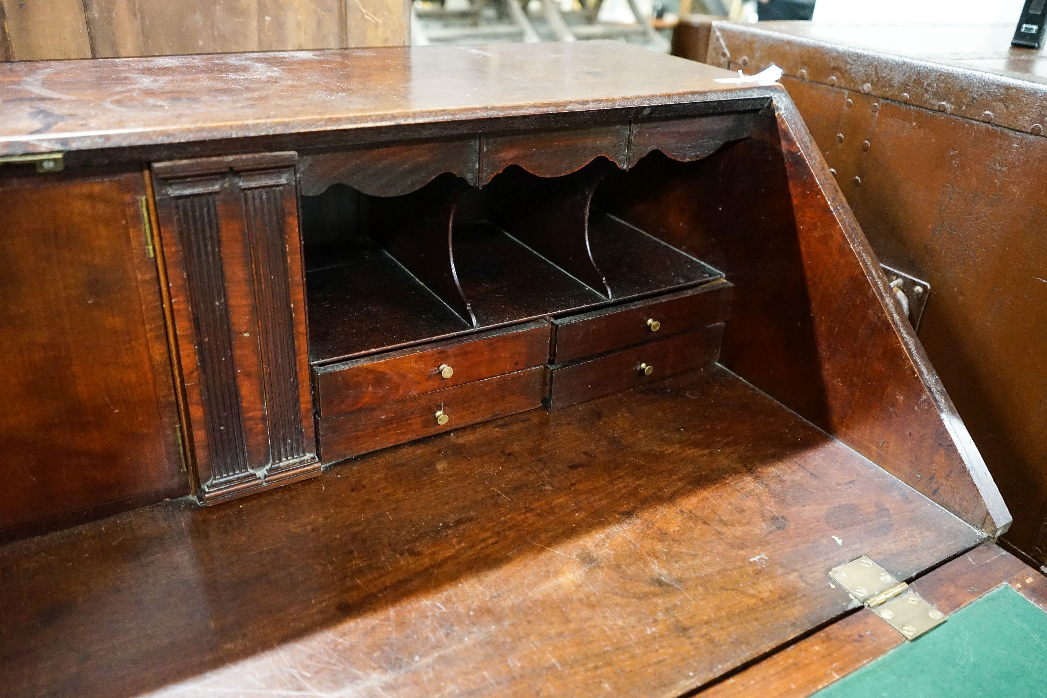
1. The drawer front at (426, 368), length end to end?
182 millimeters
2. How far off is the white paper tag at (757, 78) from whoever took this picture?
976 millimeters
